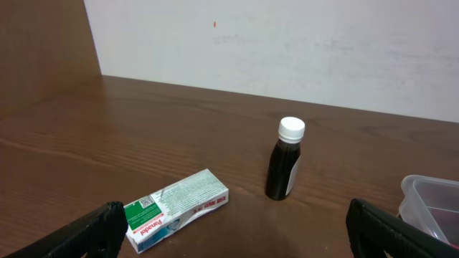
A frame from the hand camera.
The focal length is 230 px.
How wide is the white cap from the gripper's point of view?
A) 1.4cm
B) 0.6cm
C) 2.9cm
C
What's the depth of the white cap in this frame?
A) 26.6cm
B) 13.4cm
A
